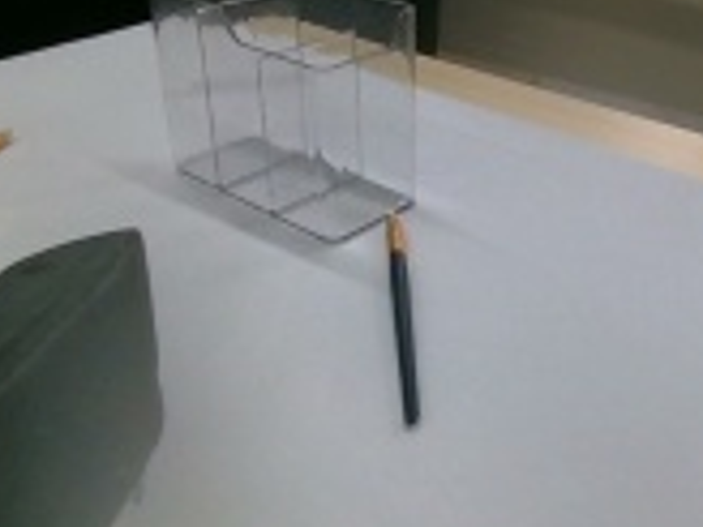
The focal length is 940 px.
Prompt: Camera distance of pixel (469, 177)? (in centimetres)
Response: 49 centimetres

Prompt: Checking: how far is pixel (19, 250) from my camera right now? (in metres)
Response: 0.45 metres

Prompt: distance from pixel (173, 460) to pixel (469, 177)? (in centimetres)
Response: 23 centimetres

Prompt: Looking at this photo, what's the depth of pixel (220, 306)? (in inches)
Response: 16 inches

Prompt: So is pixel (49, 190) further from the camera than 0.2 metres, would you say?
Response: Yes

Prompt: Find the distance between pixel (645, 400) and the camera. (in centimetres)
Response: 32 centimetres

